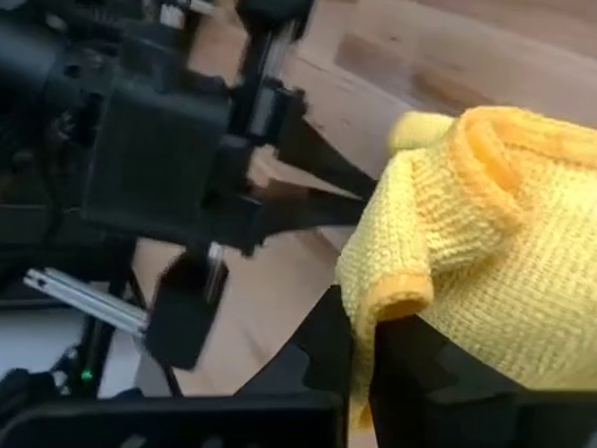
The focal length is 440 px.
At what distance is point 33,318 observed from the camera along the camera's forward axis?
96.77 inches

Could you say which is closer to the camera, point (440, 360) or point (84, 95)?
point (440, 360)

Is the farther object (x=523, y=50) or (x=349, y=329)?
(x=523, y=50)

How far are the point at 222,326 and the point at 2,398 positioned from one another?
15.97 inches

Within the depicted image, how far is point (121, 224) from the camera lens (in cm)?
16.2

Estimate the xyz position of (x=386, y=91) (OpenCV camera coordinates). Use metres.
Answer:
(0.046, -0.069, 0.227)

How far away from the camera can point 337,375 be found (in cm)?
6.3

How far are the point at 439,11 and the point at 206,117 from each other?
128mm

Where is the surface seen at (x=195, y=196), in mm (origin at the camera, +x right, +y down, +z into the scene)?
(-37, -10, 160)

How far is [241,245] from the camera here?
6.83 inches

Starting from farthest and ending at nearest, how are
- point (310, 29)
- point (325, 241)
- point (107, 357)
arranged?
point (107, 357) > point (310, 29) > point (325, 241)

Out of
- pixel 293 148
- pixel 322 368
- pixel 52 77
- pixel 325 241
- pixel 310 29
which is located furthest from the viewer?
pixel 310 29

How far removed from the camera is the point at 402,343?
73 millimetres

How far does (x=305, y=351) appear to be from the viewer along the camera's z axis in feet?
0.23

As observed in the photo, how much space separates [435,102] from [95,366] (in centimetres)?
58.4

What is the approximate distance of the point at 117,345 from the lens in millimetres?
582

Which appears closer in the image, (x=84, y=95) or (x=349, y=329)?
(x=349, y=329)

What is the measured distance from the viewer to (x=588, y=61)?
15.1 cm

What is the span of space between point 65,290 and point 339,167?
0.40m

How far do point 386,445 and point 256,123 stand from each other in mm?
128

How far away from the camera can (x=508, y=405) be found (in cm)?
3.8

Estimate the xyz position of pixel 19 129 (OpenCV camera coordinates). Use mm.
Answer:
(-100, -34, 162)

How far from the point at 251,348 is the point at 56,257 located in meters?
0.29
